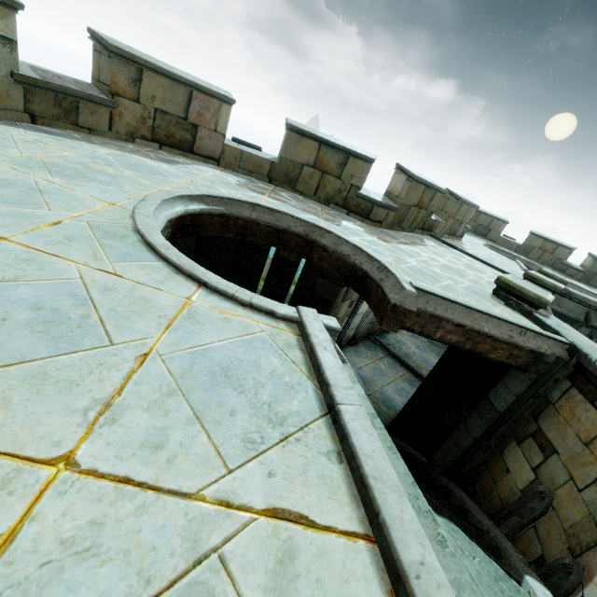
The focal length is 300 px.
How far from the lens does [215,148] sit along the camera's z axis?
684 cm

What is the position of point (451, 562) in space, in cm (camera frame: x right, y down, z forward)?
(71, 121, 137)

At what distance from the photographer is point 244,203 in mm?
4980

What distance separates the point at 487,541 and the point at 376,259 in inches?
155

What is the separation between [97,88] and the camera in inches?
209

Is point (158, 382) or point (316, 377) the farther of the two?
point (316, 377)

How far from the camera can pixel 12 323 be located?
4.71ft

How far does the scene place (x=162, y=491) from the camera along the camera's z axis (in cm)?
107

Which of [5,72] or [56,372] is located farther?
[5,72]

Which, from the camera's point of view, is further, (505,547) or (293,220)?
(293,220)

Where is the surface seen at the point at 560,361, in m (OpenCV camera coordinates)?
(3.80, 0.91, 4.33)

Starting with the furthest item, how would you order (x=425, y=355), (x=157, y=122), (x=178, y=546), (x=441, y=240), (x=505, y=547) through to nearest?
(x=425, y=355), (x=441, y=240), (x=157, y=122), (x=505, y=547), (x=178, y=546)

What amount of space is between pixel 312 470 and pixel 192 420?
0.58 meters

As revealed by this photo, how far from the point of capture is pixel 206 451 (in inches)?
48.8

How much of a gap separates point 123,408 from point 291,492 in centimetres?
79

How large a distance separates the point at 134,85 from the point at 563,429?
8838 mm

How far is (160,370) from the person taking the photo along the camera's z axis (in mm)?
1506

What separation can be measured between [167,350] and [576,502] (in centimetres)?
503

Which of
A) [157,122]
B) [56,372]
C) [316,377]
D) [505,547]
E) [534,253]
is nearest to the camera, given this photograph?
[56,372]

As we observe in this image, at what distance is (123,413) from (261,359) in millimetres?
786

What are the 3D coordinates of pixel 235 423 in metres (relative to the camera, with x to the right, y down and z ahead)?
(-0.30, 0.59, 1.40)

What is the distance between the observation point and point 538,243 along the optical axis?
17.5 meters

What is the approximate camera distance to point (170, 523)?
0.99 meters
